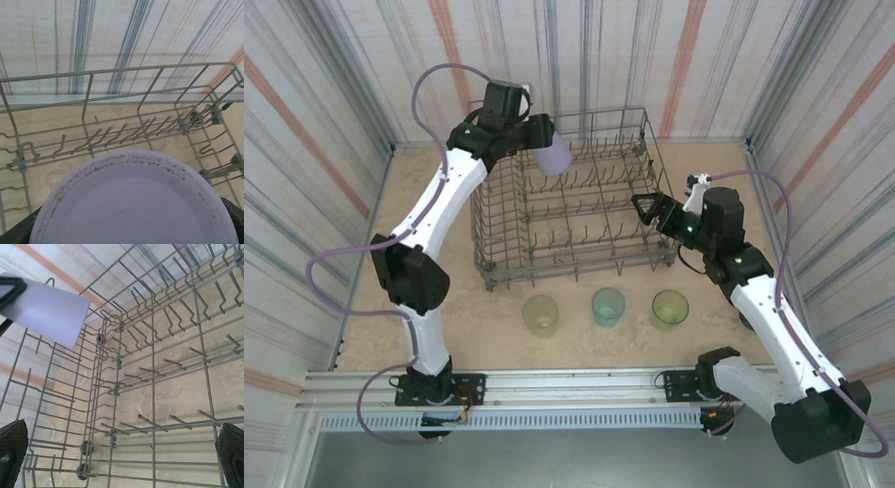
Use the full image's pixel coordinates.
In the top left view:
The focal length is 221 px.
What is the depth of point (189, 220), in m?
0.074
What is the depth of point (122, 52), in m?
0.407
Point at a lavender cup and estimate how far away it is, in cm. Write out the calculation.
Location: (133, 214)
Opposite edges: (40, 210), (226, 210)
Apparent span = 226 - 40 = 186 px
Physical span ~ 6.2 cm
Distance = focal length * physical span / apparent span = 221 * 6.2 / 186 = 7.4 cm
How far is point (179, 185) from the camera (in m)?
0.074
